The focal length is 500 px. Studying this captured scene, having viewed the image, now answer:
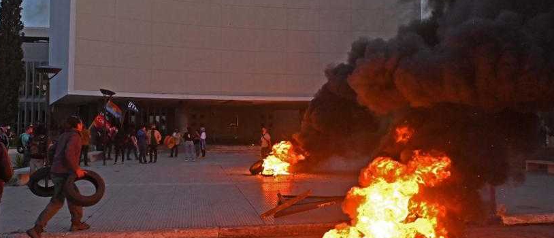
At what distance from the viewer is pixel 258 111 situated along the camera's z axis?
3919 centimetres

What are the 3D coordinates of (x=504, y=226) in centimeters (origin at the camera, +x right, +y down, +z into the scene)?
(329, 155, 725)

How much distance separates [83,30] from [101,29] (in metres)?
1.01

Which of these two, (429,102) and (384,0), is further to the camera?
(384,0)

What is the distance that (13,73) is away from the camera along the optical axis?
34.0m

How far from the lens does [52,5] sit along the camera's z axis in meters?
36.3

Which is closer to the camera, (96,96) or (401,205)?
(401,205)

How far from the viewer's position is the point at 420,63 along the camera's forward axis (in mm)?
5261

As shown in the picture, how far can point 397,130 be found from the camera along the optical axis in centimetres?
565

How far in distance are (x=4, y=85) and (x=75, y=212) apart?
31439mm

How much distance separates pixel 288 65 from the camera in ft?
104

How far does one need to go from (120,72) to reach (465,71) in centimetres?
2646

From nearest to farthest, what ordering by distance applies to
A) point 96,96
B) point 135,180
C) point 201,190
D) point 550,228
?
1. point 550,228
2. point 201,190
3. point 135,180
4. point 96,96

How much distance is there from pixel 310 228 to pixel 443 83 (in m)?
2.94

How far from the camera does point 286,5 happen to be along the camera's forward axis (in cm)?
3149

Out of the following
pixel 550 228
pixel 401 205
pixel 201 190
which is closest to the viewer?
pixel 401 205

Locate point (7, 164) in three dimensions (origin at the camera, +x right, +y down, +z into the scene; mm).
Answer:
(-2463, 420, 4681)

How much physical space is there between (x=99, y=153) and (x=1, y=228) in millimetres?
14344

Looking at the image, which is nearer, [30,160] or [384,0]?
[30,160]

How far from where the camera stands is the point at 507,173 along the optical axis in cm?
550

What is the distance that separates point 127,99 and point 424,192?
90.3ft

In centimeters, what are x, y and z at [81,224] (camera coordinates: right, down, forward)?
(-255, 138, 667)

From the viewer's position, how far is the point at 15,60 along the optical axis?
112ft
